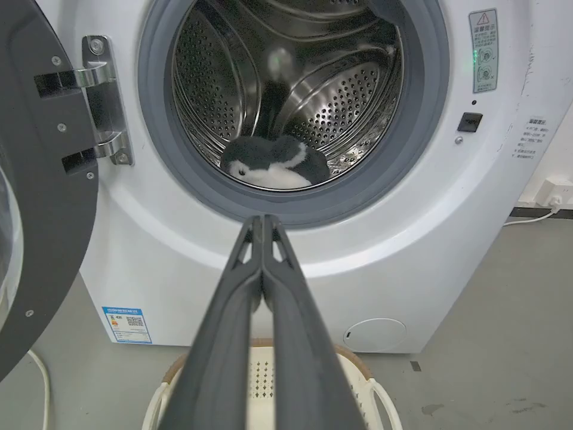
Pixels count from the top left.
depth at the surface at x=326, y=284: 46.2 cm.
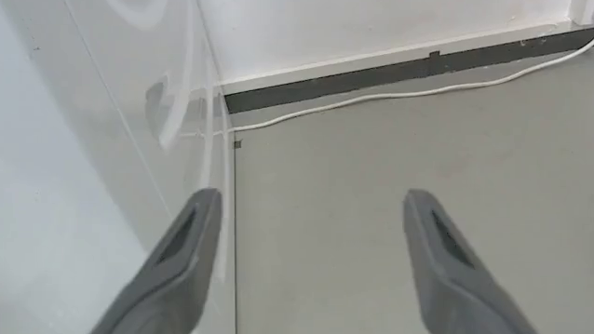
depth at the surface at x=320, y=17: 77.5 cm.
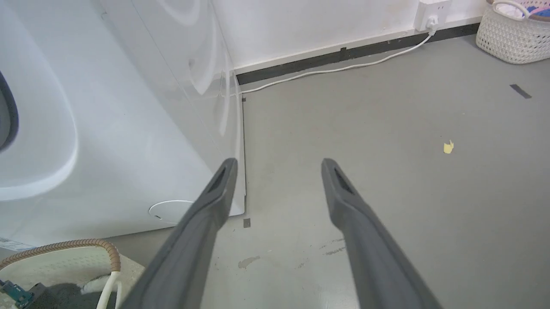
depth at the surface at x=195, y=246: 6.5 cm.
